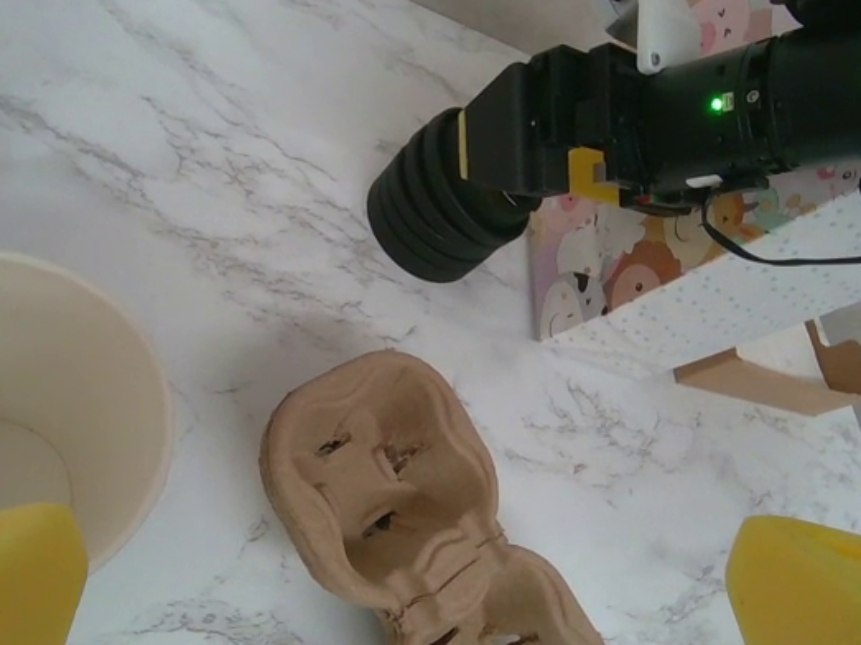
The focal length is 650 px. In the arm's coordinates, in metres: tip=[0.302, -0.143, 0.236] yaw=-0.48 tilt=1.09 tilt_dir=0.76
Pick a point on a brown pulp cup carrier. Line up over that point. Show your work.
Brown pulp cup carrier: pixel (376, 461)
Spot straight below the gripper: (127, 622)
Gap right in the picture: about 0.103 m
Gap up in the picture: about 0.082 m
Picture right, in the arm's axes = (cos(yaw), sin(yaw)) = (cos(-0.48), sin(-0.48)) = (0.887, -0.462)
Picture up, in the arm's axes = (-sin(yaw), cos(yaw)) = (0.462, 0.887)
Move = gap right * picture right + gap up * picture up = 0.103 * (0.887, -0.462) + 0.082 * (0.462, 0.887) = (0.129, 0.025) m
Target = tip + move = (0.302, -0.143) + (0.129, 0.025) = (0.431, -0.118) m
Distance to move = sqrt(0.129^2 + 0.025^2) = 0.131 m
Lined up before moving (within 0.02 m)? 0.131 >= 0.02, so no
